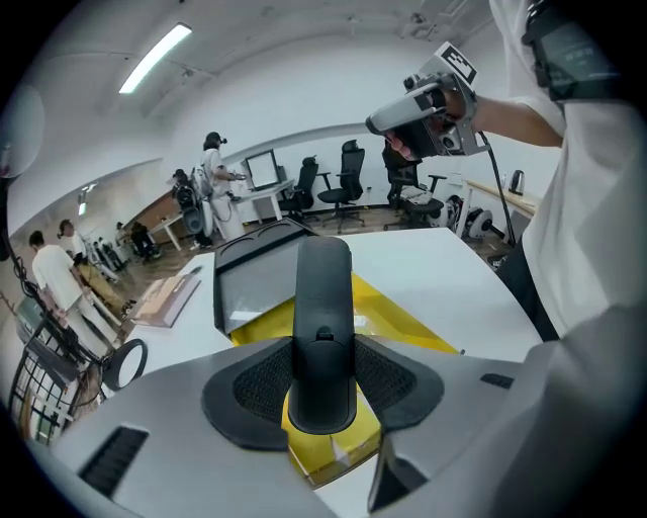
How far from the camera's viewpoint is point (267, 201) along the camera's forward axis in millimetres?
2770

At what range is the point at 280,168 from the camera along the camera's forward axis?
2329 millimetres

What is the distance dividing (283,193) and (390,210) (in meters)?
1.889

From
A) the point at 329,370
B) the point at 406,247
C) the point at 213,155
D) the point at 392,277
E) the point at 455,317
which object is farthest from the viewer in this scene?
the point at 213,155

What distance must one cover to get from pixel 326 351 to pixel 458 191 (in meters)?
3.462

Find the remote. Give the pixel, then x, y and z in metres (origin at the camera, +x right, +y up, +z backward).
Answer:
[324,292], at (0.001, -0.022, -0.107)

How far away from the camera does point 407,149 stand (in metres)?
0.171

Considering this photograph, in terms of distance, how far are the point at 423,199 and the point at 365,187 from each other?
4.181ft

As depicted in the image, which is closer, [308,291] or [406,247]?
[308,291]

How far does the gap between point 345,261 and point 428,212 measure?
174.1cm

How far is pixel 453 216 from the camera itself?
1654 millimetres

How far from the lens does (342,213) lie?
7.604ft

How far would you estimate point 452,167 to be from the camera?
6.284 ft

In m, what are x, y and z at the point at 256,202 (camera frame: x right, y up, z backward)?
(-1.322, 1.167, -2.787)

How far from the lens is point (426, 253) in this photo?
0.306 m

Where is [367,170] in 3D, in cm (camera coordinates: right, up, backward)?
(74.4, 153.0, -229.4)

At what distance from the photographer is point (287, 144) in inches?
83.90

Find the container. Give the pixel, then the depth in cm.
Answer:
(254, 288), 21.8 cm

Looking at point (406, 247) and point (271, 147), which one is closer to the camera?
point (406, 247)
